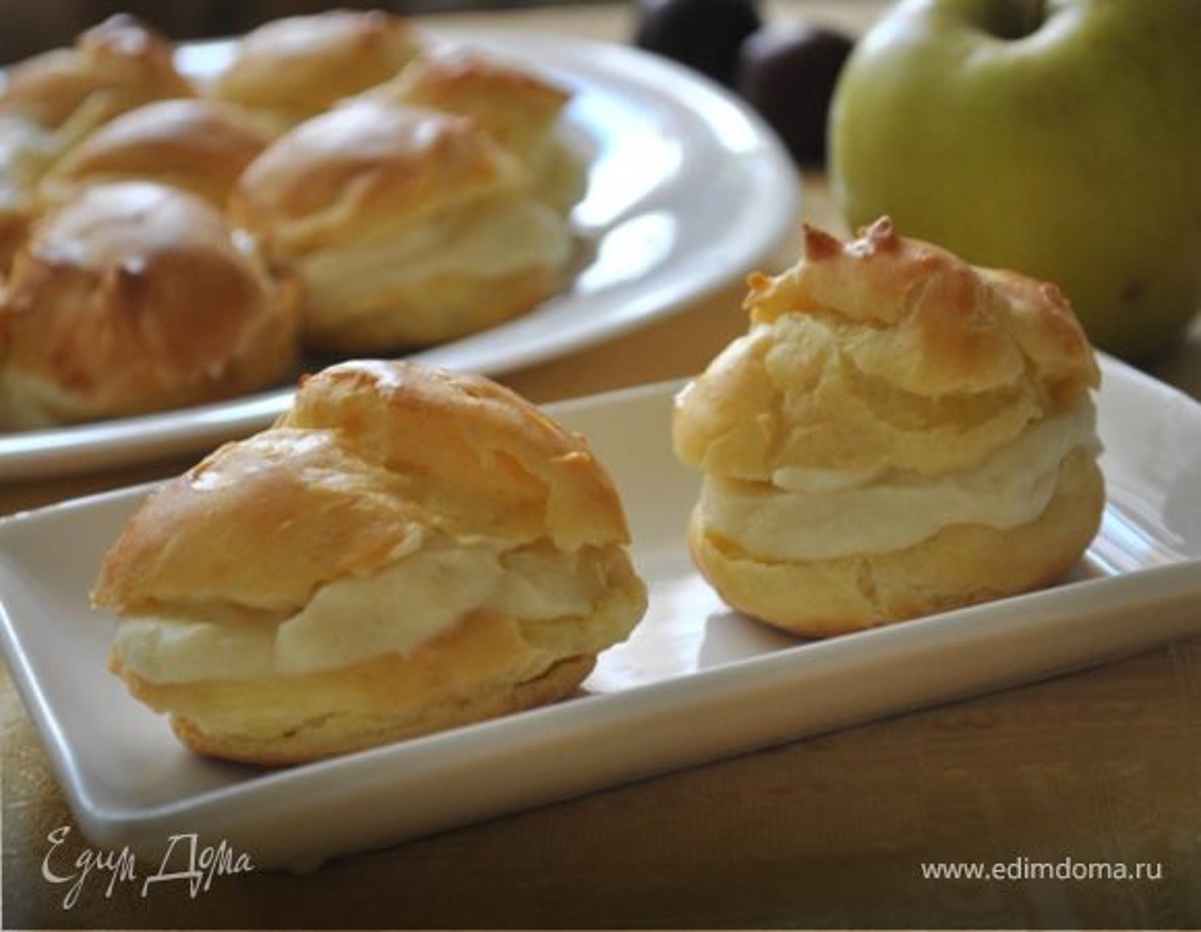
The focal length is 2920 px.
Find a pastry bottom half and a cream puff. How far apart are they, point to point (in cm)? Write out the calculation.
Pastry bottom half: pixel (390, 688), depth ≈ 34.2 cm
Cream puff: pixel (371, 572), depth ≈ 34.2 cm
Offset in the image plane ≈ 1.4 cm
Depth offset = 34.2 − 34.2 = 0.0 cm
Distance = √(offset in the image plane² + depth offset²) = √(1.4² + 0.0²) = 1.4 cm
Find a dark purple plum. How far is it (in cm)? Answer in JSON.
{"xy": [794, 81], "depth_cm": 67.5}
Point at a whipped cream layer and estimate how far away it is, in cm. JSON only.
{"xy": [369, 614], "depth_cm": 34.2}
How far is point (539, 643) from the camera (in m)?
0.35
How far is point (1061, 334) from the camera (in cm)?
38.3
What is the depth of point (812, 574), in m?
0.37
